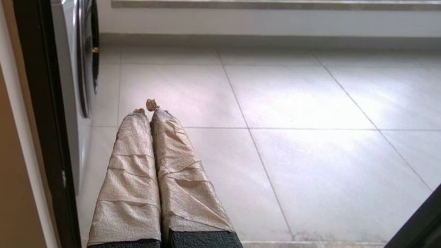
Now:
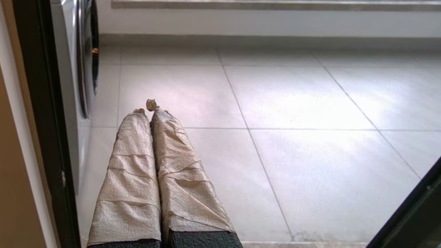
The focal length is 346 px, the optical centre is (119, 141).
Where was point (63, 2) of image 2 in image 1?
[63, 1]
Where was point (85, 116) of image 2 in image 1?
[86, 115]
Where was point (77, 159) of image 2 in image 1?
[77, 159]
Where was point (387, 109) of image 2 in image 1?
[387, 108]
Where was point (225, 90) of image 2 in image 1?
[225, 90]
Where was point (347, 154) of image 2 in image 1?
[347, 153]
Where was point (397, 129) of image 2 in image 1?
[397, 129]
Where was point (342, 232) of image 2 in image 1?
[342, 232]
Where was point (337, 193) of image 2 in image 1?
[338, 193]
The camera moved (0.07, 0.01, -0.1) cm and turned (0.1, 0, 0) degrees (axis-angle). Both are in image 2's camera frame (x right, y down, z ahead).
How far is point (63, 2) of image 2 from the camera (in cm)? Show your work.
Same point in image 1: (63, 1)
Lens distortion: small
Without the rotation = (63, 1) rotated by (-0.1, 0, 0) degrees = (63, 2)
Parallax in x = 63 - 63 = 0 px, too small to triangulate
Depth ≈ 79.8 cm
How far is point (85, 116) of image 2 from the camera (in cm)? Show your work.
Same point in image 1: (86, 115)
Lens distortion: small
Without the rotation = (86, 115) rotated by (-0.1, 0, 0) degrees = (86, 116)
Parallax in x = 86 - 85 = 1 px, too small to triangulate
Depth ≈ 109.8 cm
